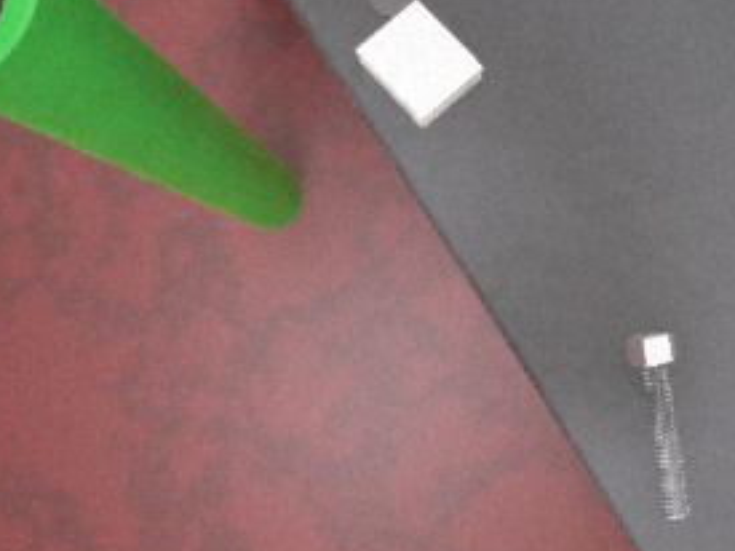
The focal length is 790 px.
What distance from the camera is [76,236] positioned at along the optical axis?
3.608 ft

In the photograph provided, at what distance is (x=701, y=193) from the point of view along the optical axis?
0.328 meters

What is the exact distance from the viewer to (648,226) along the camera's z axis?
1.082 feet

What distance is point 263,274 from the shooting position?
106.9cm

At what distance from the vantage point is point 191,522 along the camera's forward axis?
41.89 inches

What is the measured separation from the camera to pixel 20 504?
1.093 metres

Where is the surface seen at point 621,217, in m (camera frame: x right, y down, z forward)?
(0.111, -0.026, 0.331)

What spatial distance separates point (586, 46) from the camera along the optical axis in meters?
0.336

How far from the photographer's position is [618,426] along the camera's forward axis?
1.073ft

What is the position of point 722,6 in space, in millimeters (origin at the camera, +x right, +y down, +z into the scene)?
(165, -130, 331)
